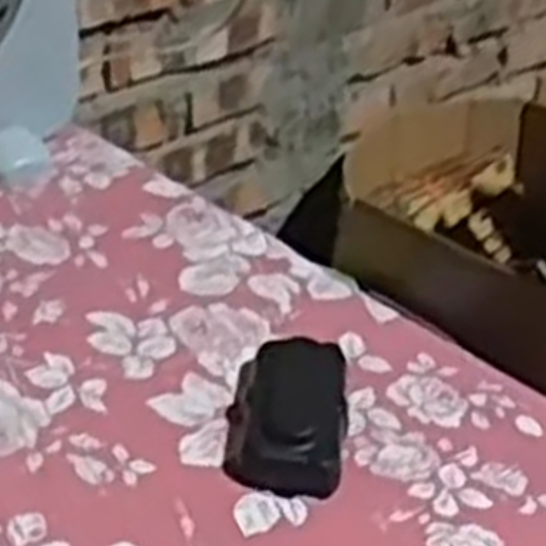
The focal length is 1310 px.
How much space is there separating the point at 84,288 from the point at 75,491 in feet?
0.58

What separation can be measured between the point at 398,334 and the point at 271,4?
2.366 ft

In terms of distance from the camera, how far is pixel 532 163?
1630mm

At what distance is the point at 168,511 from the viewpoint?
60.1 cm

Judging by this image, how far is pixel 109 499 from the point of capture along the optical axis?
60.5 centimetres

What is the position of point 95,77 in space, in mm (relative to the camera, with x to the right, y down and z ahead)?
(-166, -181, 1259)

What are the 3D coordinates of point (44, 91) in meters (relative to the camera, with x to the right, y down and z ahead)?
(-0.150, -0.118, 0.884)

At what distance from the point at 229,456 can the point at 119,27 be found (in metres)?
0.72

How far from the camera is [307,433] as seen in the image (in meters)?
0.63

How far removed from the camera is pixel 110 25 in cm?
125.6

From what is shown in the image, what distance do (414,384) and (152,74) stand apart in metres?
0.69

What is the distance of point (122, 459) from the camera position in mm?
631

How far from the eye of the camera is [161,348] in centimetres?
71.2

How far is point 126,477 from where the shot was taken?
620 mm

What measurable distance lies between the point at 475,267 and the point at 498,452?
2.132ft

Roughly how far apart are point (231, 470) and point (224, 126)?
835 millimetres

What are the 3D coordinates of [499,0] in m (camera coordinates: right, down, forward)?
(0.290, -0.345, 1.723)

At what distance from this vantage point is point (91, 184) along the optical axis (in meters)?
0.86
